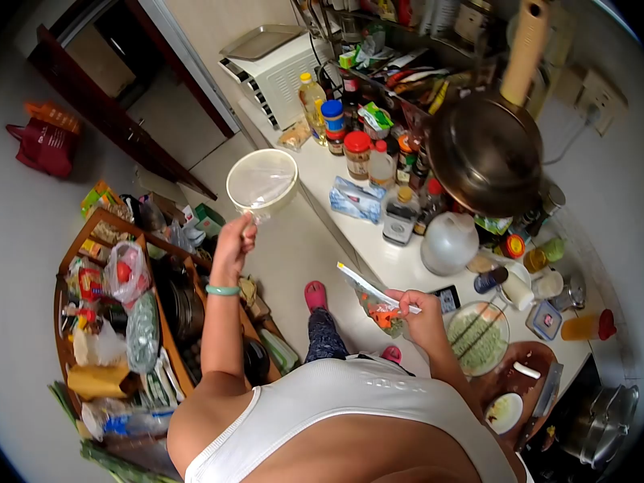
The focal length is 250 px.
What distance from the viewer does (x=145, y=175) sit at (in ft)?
5.49

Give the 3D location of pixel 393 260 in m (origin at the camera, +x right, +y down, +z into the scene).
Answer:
(0.282, 0.074, 0.945)

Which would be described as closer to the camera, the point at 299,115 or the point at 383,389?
the point at 383,389

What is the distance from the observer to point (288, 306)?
1.57 metres

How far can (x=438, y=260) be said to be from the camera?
610 millimetres

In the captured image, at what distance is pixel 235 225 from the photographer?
43.5cm

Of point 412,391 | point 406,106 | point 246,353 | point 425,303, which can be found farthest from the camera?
point 246,353

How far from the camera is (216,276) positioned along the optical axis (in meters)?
0.41

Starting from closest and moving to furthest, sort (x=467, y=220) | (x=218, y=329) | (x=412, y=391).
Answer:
(x=412, y=391) < (x=218, y=329) < (x=467, y=220)

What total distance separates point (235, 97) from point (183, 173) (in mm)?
835

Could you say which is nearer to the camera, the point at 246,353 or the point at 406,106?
the point at 406,106

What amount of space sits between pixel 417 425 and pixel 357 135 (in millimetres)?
735

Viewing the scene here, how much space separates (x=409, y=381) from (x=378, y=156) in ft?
1.91

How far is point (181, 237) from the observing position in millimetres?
1131

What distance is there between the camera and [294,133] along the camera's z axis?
0.94 metres

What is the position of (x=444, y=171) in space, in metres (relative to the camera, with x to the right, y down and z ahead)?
(0.205, -0.115, 0.365)

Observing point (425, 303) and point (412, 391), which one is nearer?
point (412, 391)

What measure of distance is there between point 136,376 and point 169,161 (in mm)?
1504

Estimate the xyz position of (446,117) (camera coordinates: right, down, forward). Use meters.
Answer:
(0.216, -0.213, 0.349)

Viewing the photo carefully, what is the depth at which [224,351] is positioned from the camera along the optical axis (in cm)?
38.9

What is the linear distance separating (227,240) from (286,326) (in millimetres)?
1255

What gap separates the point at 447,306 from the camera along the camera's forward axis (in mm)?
636

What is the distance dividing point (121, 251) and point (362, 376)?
0.81 m
